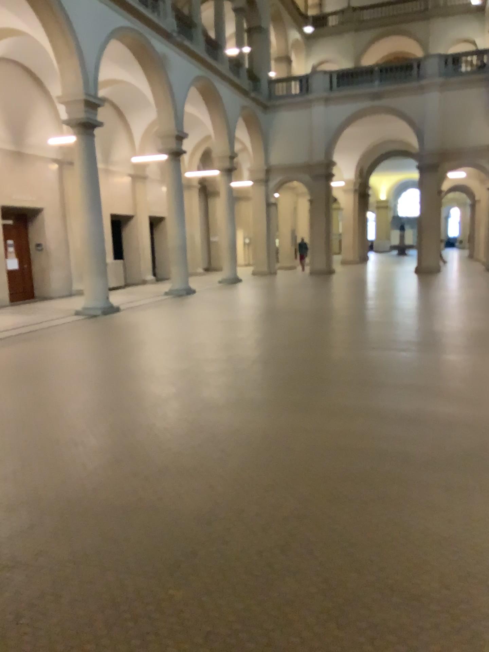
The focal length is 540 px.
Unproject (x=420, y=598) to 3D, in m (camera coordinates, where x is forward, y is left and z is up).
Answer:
(2.29, -0.75, -1.19)

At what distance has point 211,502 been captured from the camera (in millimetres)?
3184

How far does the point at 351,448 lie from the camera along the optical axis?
393 centimetres

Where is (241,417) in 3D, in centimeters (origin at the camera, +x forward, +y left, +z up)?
(462, 1, -85)

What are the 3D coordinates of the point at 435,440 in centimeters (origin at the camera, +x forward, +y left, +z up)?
(399, -143, -90)

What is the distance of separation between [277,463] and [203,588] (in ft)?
4.50

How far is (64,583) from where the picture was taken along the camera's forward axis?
2465 millimetres

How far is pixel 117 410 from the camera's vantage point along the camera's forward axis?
4.86 meters

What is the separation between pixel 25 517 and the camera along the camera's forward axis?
3084 mm

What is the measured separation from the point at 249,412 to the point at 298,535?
1968 millimetres

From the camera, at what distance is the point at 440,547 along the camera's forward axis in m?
2.65

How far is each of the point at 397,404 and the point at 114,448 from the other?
2.48m

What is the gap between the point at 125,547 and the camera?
2.74 m

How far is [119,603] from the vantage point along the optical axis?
2.32 m

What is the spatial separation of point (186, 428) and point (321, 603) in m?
2.29

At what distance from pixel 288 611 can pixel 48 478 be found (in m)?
1.99

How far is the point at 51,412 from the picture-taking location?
482cm
